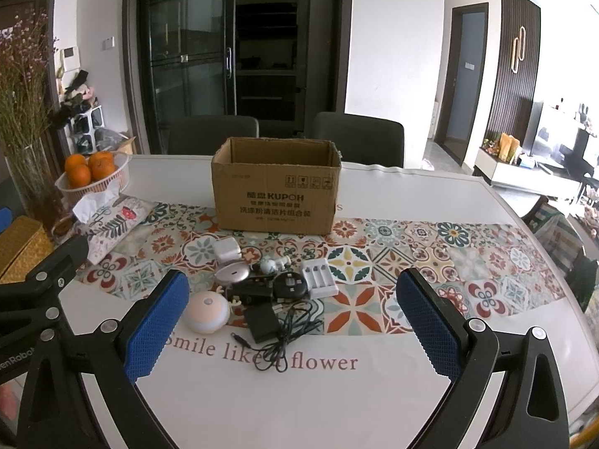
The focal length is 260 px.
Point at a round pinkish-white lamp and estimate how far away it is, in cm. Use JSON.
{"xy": [208, 312], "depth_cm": 32.1}
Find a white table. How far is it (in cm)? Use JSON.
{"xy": [330, 403], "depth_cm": 24.2}
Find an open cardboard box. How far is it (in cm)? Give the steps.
Position in the image: (275, 189)
Edge pixels: (212, 183), (338, 188)
Span in pixels = √((338 − 212)² + (188 − 183)²) = 126 px
Actual span ≈ 22.4 cm
Distance from the camera = focal length × actual span / span in pixels = 260 × 22.4 / 126 = 46.2 cm
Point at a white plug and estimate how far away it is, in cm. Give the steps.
Position in the image: (228, 250)
Edge pixels: (214, 254), (239, 246)
Span in pixels = √((239 − 214)² + (254 − 246)²) = 26 px
Actual span ≈ 4.6 cm
Distance from the camera = focal length × actual span / span in pixels = 260 × 4.6 / 26 = 46.0 cm
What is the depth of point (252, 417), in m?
0.224
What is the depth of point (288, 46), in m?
3.016
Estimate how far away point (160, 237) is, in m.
0.492
